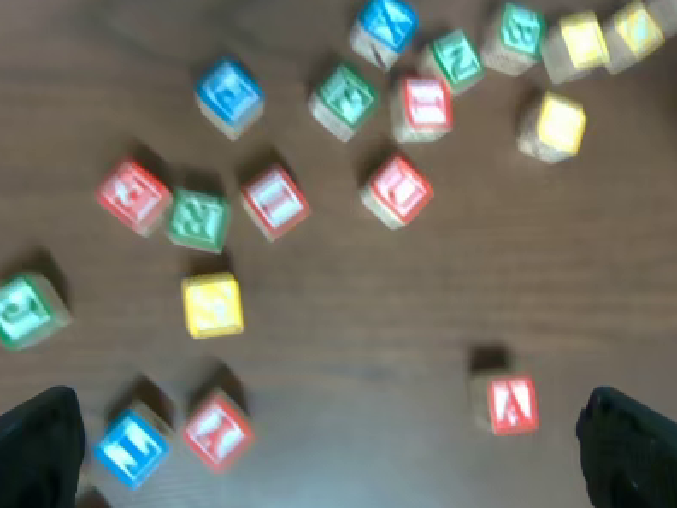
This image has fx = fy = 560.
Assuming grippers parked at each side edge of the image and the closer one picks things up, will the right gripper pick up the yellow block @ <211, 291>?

no

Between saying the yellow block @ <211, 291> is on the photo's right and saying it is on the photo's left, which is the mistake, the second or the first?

the first

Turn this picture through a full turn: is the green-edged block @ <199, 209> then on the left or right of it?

left

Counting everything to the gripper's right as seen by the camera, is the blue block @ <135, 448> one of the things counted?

no

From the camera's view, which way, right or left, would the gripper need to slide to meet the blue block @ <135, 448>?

left

